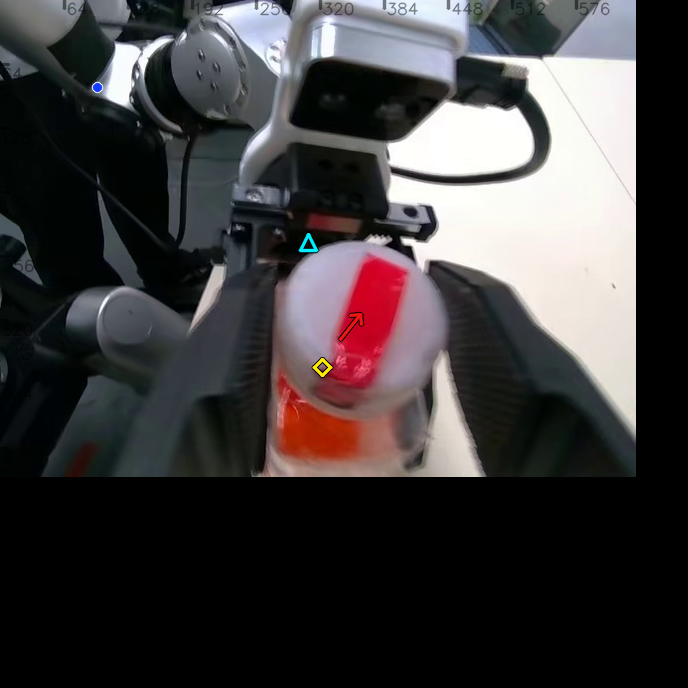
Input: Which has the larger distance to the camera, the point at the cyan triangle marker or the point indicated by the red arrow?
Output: The point at the cyan triangle marker.
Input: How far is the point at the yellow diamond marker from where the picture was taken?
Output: 74 millimeters.
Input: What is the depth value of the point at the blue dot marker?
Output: 272 millimeters.
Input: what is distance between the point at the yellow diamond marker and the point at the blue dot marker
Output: 281 millimeters.
